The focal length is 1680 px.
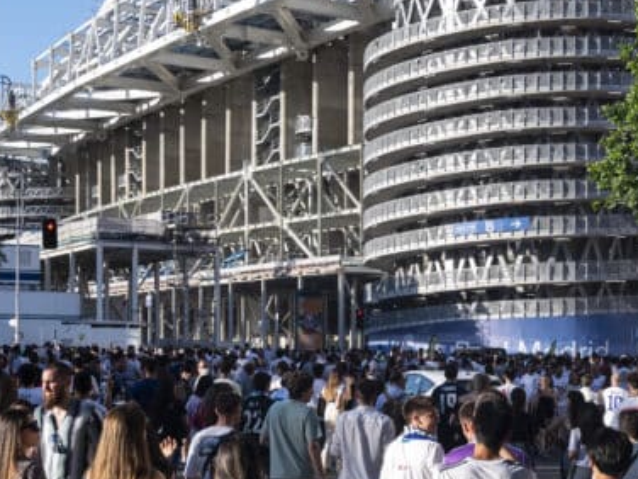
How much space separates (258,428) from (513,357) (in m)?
25.9

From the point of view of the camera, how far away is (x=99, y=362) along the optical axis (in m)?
32.3

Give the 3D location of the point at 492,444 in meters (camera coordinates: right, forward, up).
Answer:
(0.75, 7.19, -0.88)

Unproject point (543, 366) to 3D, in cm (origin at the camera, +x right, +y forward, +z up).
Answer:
(418, 3109, -235)

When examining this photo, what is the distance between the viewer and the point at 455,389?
24.2 m

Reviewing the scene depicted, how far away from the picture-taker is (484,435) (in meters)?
7.16

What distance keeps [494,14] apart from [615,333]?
15.2 m

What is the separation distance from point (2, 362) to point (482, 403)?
21.0 m

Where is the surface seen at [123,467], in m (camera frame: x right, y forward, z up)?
(-0.82, 7.14, -0.96)

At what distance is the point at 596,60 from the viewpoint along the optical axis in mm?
73525

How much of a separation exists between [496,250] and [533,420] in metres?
54.5

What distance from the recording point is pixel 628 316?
7405cm

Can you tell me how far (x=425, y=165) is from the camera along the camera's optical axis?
3128 inches

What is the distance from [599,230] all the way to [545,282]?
11.7ft

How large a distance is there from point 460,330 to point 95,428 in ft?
224

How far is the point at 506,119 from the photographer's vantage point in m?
74.9

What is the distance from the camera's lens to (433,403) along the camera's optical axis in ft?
33.9

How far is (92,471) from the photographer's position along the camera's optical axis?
728cm
